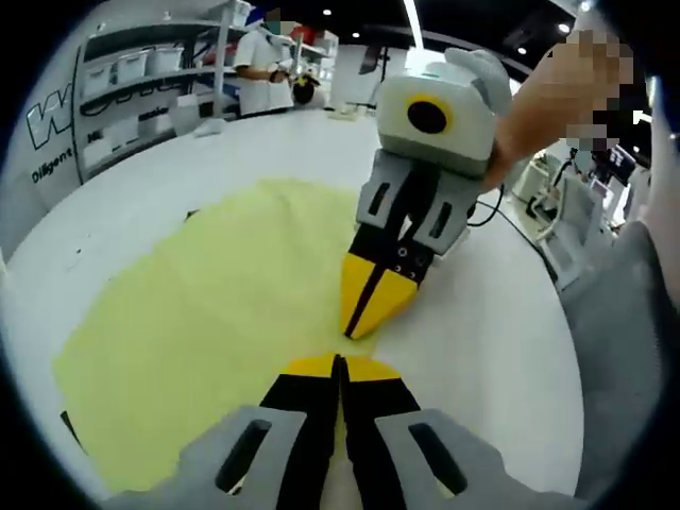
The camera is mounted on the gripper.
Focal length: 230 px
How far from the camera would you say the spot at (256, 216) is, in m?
0.218 m
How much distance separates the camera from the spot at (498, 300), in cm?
17.1 cm
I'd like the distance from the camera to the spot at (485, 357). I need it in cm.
12.6 cm
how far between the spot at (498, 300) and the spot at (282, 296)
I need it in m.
0.187 m
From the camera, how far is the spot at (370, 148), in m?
0.537 m
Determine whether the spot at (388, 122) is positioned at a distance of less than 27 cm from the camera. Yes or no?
yes
